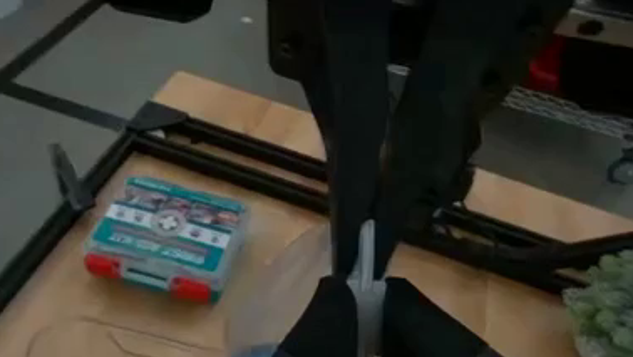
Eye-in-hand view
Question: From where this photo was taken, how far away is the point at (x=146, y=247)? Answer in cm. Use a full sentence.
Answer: Looking through the camera, the point at (x=146, y=247) is about 54.2 cm away.

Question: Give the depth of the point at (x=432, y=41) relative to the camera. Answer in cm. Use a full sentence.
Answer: Seen from the camera, the point at (x=432, y=41) lies at a depth of 13.2 cm.

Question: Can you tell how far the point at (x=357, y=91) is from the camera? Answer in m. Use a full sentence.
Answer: The range from the camera to the point at (x=357, y=91) is 0.128 m.

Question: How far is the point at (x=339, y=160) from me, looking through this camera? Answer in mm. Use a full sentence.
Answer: The point at (x=339, y=160) sits 126 mm from the camera.

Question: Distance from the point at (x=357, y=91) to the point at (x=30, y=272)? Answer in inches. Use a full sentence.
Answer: The point at (x=30, y=272) and the point at (x=357, y=91) are 20.9 in apart.

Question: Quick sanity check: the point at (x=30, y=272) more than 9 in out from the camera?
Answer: Yes.

